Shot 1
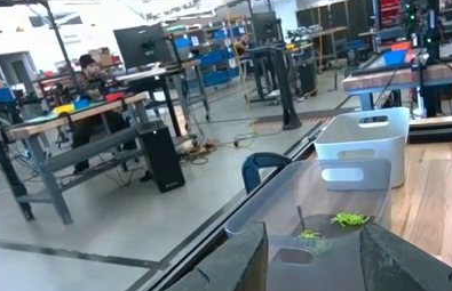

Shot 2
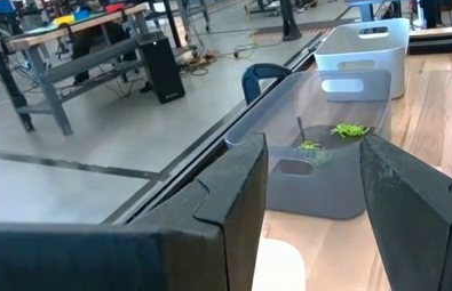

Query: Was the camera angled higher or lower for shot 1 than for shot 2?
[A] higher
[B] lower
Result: A
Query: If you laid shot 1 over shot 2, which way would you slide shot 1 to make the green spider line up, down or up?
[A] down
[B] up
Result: B
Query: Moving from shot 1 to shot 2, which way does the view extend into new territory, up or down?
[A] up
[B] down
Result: B
